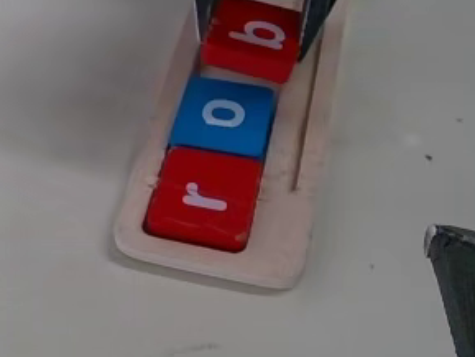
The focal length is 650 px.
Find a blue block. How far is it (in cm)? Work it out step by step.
Pixel: (222, 114)
Edge pixels: (178, 109), (270, 125)
Size in the image = sqrt((270 - 178)^2 + (125 - 109)^2) = 93 px
Real size: about 3.0 cm
Depth = focal length * real size / size in the image = 650 * 3.0 / 93 = 21.0 cm
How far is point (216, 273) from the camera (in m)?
0.182
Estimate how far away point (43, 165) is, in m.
0.210
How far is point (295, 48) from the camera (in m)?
0.221
